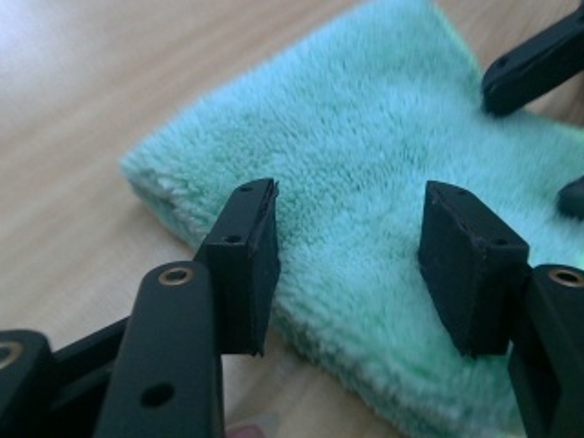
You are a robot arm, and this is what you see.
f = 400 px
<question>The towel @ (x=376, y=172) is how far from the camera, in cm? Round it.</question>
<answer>11 cm</answer>
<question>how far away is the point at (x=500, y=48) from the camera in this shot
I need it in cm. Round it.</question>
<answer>19 cm</answer>
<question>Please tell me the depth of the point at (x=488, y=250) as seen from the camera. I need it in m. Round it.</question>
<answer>0.07 m</answer>
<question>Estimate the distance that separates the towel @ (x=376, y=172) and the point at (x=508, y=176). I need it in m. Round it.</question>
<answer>0.04 m</answer>
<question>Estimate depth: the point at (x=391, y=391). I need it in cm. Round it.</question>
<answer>8 cm</answer>
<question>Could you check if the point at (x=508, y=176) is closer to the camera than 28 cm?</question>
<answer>yes</answer>
